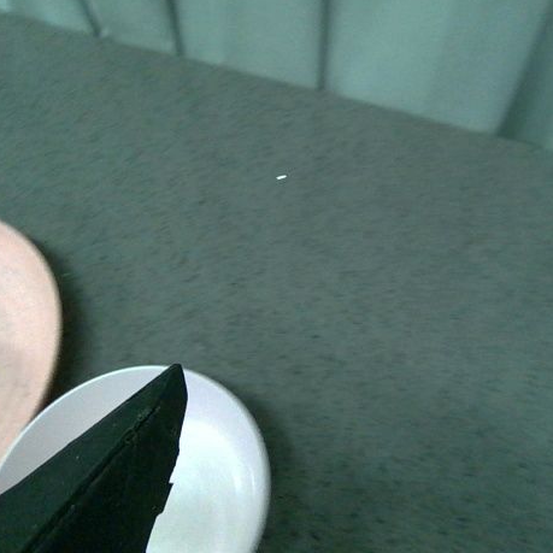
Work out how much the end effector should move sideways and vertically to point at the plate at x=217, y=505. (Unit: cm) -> 6.8 cm to the left, 15.7 cm down.
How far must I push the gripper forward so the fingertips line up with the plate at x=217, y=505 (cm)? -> 7.5 cm.
